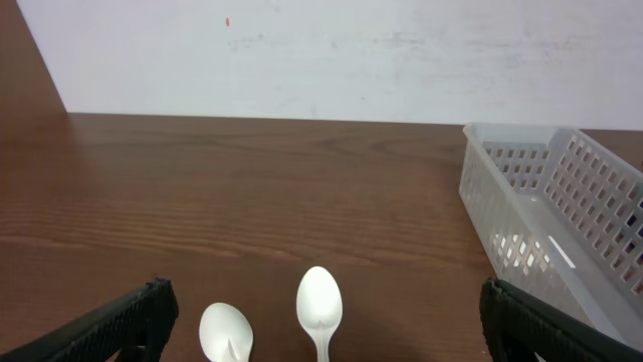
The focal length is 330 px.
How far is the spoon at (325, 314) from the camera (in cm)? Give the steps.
Actual span: about 3.5 cm
Edge pixels: (297, 314), (342, 314)
Span in the image = 342 - 297 = 45 px
Depth = focal length * actual span / span in the image = 330 * 3.5 / 45 = 25.7 cm
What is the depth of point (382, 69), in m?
0.537
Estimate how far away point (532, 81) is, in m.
0.540
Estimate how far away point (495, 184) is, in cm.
29.7
